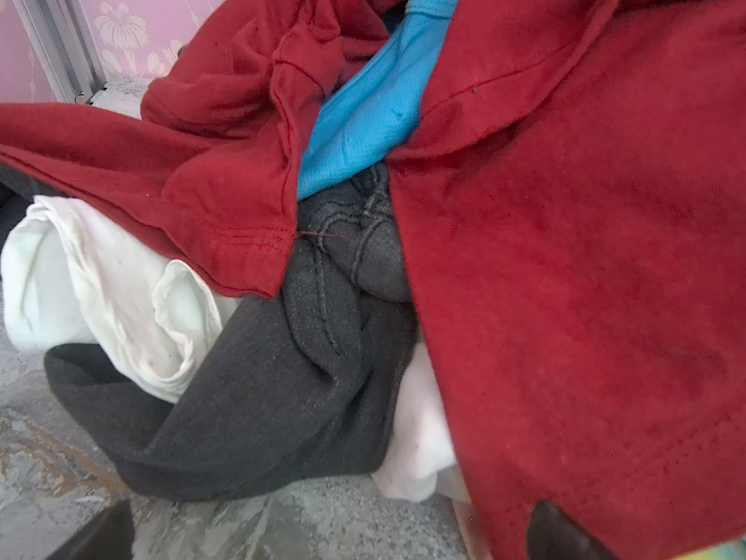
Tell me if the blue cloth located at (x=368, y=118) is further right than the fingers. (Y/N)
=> Y
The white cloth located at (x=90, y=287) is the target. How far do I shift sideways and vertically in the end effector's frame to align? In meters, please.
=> left by 0.073 meters and up by 0.032 meters
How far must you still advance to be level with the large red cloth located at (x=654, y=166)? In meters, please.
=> 0.054 meters
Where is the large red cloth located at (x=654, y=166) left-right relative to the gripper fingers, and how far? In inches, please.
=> right by 3.6 inches
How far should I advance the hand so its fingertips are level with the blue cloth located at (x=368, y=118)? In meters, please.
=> 0.111 meters
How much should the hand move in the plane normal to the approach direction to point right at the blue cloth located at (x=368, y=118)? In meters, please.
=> right by 0.017 meters and up by 0.073 meters
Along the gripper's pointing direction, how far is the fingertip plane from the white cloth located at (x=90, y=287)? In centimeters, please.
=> 5.4 centimeters
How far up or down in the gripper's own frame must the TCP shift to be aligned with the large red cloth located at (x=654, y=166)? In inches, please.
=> up by 2.6 inches
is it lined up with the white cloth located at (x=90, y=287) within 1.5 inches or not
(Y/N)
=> N
